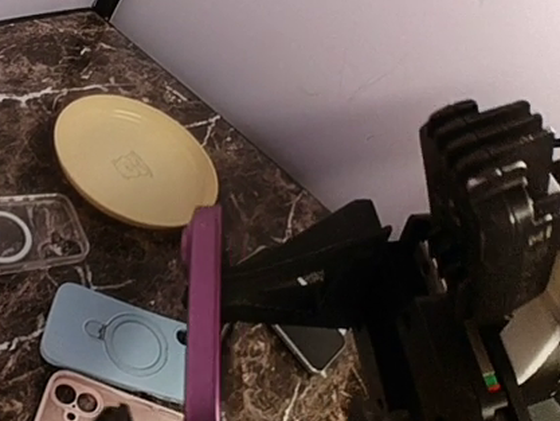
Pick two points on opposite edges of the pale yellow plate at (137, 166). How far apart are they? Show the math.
True size ≈ 19.5 cm
Edge pixels: (56, 123), (214, 202)
Size in pixels = √((214 - 56)² + (202 - 123)²) = 177 px
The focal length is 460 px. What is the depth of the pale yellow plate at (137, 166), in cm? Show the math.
Distance = focal length · true size / size in pixels = 460 · 19.5 / 177 = 50.7 cm
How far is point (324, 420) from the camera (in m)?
0.414
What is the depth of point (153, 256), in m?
0.451
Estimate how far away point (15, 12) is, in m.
0.626
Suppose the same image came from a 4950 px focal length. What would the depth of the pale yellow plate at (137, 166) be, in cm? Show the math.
Distance = focal length · true size / size in pixels = 4950 · 19.5 / 177 = 545.3 cm
